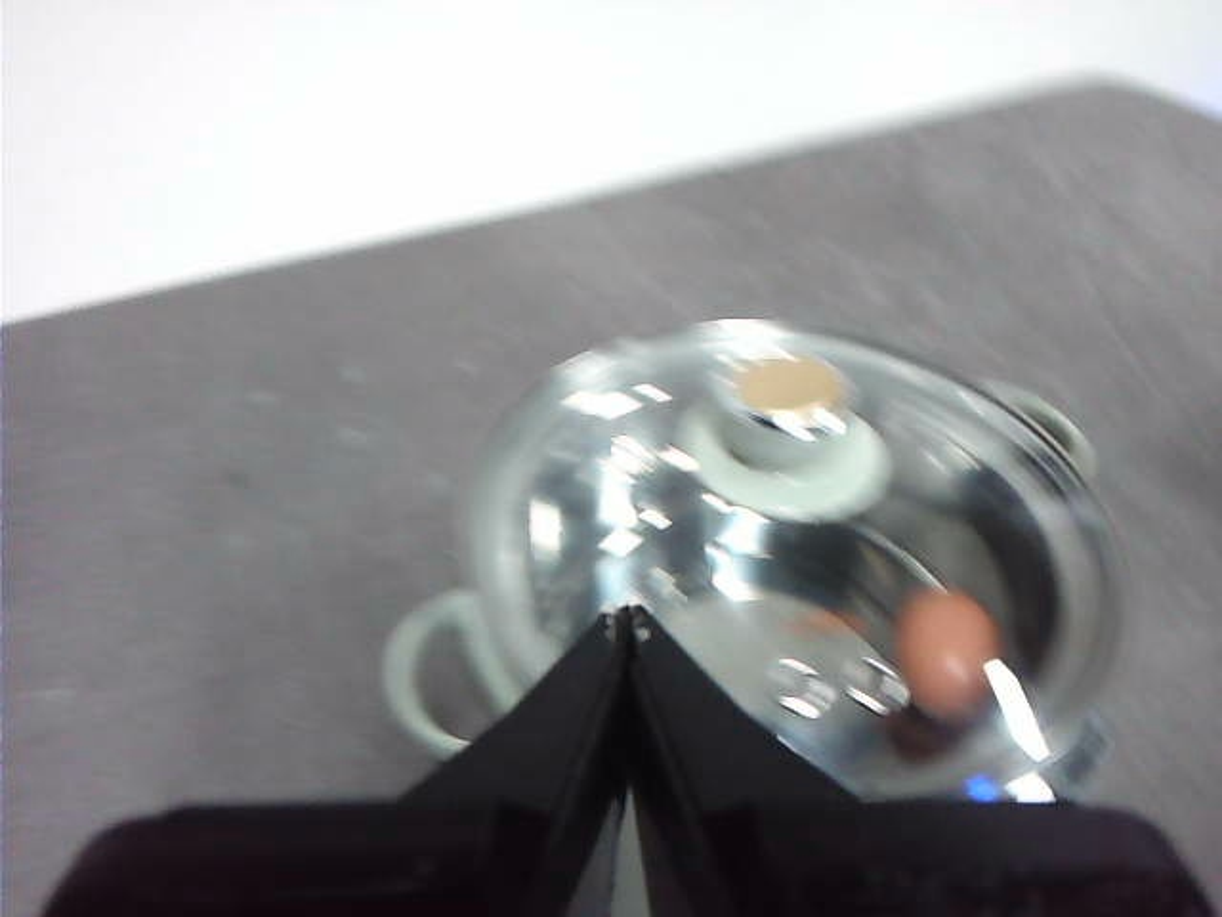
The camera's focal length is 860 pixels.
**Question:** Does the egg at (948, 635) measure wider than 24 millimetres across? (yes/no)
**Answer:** Yes

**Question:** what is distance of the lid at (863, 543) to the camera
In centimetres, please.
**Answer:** 40 centimetres

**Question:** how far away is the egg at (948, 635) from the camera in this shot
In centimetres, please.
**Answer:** 34 centimetres

